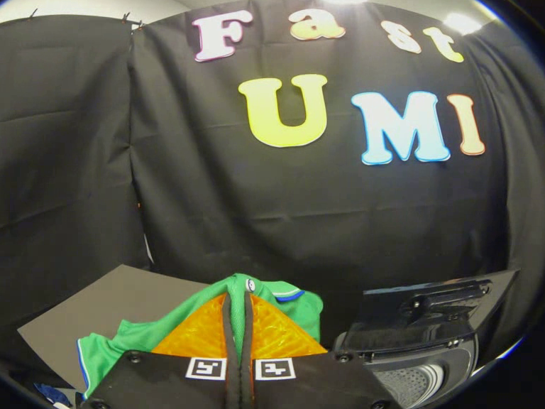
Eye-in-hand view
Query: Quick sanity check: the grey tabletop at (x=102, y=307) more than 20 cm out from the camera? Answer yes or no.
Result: yes
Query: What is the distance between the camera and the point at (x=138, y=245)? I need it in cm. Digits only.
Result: 81.6
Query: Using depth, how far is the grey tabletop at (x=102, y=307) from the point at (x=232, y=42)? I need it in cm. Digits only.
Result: 109.7
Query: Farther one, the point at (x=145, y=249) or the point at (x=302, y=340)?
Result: point at (x=145, y=249)
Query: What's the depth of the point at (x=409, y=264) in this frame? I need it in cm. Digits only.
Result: 83.4
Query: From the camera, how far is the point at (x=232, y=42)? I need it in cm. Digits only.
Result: 74.5
